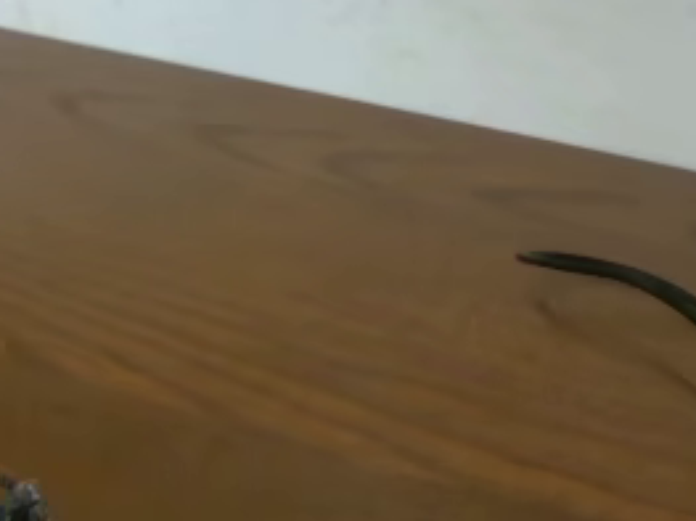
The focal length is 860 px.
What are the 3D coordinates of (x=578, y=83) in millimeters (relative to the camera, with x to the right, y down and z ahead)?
(158, -121, 572)

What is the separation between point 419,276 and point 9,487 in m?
0.215

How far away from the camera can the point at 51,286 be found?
1.396 feet

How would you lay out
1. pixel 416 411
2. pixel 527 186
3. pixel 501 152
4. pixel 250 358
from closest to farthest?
pixel 416 411 < pixel 250 358 < pixel 527 186 < pixel 501 152

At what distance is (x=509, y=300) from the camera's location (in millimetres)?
430

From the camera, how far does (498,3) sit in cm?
56.9

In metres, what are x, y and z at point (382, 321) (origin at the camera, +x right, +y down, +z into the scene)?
(0.018, 0.029, 0.411)

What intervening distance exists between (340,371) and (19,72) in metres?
0.398

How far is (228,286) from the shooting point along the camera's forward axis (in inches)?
16.95

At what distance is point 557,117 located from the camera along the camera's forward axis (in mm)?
589

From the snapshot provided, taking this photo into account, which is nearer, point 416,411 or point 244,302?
point 416,411

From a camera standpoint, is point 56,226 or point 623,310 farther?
point 56,226

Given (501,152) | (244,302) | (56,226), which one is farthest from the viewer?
(501,152)

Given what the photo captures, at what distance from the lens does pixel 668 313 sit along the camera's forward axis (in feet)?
1.387

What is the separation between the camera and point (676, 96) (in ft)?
1.801

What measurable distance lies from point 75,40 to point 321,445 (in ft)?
1.623

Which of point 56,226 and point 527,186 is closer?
point 56,226

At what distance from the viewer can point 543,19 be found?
0.561 metres

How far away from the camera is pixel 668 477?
0.328m

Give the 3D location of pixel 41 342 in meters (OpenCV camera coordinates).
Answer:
(-0.130, 0.035, 0.390)

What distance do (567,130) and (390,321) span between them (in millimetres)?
253

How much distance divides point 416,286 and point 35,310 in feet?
0.581

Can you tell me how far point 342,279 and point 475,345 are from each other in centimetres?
8.1
